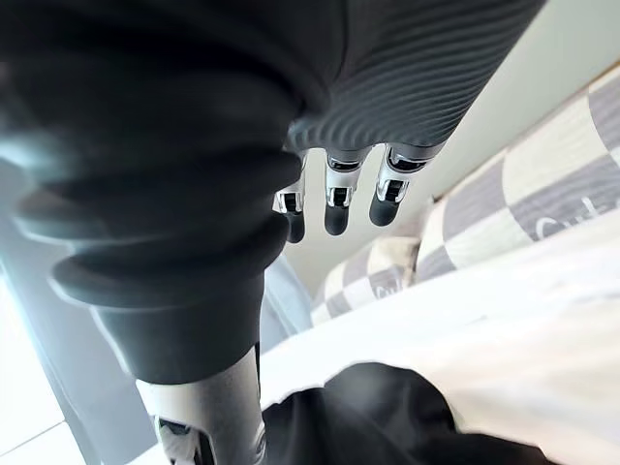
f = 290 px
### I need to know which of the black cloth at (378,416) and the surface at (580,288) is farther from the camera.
surface at (580,288)

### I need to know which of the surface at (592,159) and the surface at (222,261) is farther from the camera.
surface at (592,159)

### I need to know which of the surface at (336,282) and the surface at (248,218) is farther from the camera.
surface at (336,282)

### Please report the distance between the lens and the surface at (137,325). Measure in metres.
0.064

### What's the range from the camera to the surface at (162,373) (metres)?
0.072

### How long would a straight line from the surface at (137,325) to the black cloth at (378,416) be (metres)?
0.221

